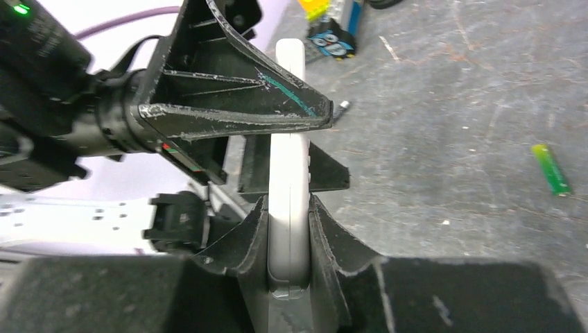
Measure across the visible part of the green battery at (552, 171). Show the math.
Actual span ≈ 4.4 cm
Endpoints: (539, 144), (564, 196)
Apparent span = √((564 − 539)² + (196 − 144)²) = 58 px
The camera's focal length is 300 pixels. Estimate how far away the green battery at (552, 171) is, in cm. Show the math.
Depth = focal length × actual span / apparent span = 300 × 4.4 / 58 = 22.8 cm
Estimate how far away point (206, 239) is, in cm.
43.3
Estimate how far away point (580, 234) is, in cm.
21.1
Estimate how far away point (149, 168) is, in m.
0.69
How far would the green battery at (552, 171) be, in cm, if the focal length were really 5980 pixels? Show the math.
Depth = focal length × actual span / apparent span = 5980 × 4.4 / 58 = 453.7 cm
